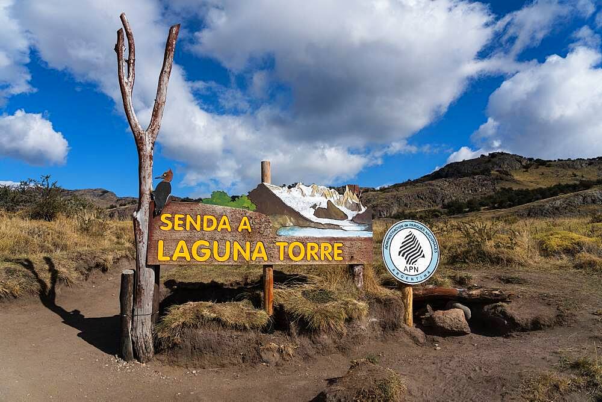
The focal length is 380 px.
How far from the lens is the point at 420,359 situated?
5.42 metres

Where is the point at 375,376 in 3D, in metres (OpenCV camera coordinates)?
(0.81, 1.89, 4.13)

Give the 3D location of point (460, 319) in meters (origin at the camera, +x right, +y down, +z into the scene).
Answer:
(2.74, 2.03, 6.59)

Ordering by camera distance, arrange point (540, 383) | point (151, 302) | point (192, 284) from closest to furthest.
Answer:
1. point (540, 383)
2. point (151, 302)
3. point (192, 284)

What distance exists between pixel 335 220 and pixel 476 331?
3.30 m

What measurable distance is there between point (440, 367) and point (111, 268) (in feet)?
31.3

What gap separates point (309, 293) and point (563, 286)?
223 inches

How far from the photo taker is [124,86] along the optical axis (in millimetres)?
6145

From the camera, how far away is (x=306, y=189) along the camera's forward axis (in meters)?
7.35

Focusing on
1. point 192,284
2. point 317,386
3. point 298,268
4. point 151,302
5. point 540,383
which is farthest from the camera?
point 298,268

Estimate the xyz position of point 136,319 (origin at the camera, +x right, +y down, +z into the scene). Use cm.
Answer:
(-248, 178, 577)

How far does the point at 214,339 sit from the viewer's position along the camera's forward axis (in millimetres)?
5672

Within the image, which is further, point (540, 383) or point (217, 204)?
point (217, 204)

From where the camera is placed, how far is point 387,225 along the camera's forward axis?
16203mm

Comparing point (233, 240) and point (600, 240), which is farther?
point (600, 240)

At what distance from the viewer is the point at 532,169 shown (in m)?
62.5

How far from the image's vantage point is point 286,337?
5.89 metres

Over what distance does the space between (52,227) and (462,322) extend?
41.3ft

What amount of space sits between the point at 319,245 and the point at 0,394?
4.81 m

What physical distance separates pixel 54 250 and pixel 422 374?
10447mm

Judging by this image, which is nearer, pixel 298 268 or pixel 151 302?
pixel 151 302

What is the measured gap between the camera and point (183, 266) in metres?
11.5

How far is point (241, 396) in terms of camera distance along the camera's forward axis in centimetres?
478
